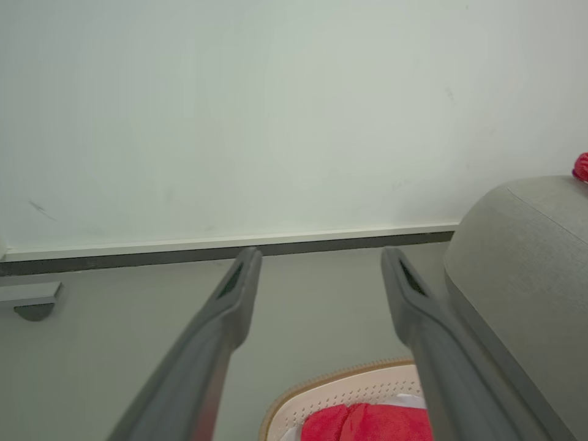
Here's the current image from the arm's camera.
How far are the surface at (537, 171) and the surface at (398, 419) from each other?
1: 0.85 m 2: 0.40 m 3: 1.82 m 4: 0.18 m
1

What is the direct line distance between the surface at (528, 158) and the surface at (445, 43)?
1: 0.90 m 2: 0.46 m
2

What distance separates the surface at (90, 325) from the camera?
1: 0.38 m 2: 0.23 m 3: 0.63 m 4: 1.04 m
3

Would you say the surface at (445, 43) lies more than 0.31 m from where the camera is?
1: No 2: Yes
2

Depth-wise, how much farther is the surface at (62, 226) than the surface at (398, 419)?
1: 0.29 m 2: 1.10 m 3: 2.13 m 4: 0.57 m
1

